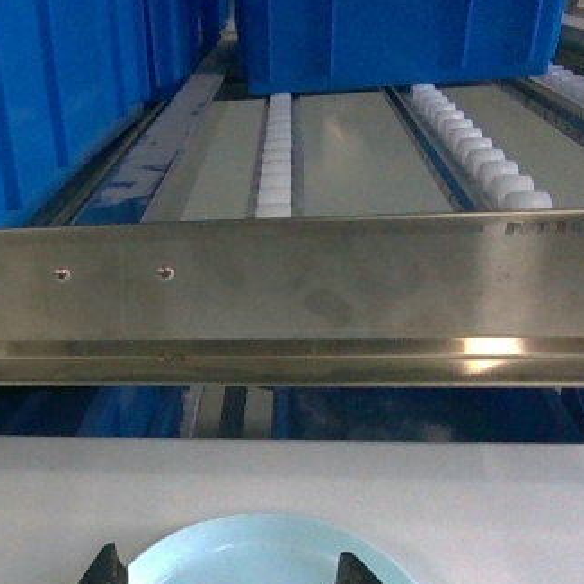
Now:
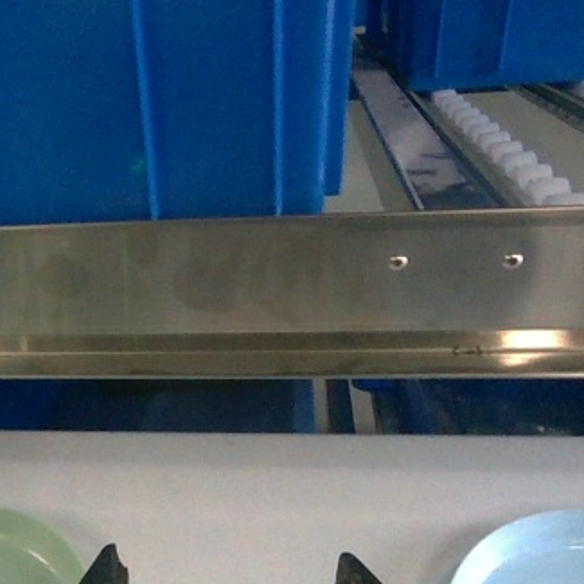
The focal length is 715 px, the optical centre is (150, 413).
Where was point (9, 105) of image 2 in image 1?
out of view
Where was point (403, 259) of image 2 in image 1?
[66, 272]
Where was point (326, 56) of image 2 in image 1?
out of view
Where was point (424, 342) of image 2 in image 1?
[113, 350]
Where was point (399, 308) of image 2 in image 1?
[76, 318]
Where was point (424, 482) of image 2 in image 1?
[145, 485]
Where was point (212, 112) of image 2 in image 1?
out of view
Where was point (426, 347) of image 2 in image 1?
[116, 356]
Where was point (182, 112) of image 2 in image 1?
out of view
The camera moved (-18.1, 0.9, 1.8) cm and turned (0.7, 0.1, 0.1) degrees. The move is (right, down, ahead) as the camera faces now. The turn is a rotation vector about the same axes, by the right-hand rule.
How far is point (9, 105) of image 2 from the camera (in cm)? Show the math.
Match in image 1: out of view, so can't triangulate
Estimated depth ≈ 37.2 cm
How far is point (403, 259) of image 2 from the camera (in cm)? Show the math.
Match in image 1: (66, 272)
Lens distortion: small
Corrected for the turn = (66, 272) rotated by (-0.7, -0.1, -0.1) degrees = (65, 281)
Shift in x = 65 - 403 = -338 px
Pixels from centre = 65 - 150 = -85 px
Depth = (focal length × move right - pixels from centre × move ahead) / shift = (715 × (-18.1) - (-85) × 1.8) / (-338) = (-12941.5 - (-153)) / (-338) = -12788.5 / (-338) = 37.8 cm
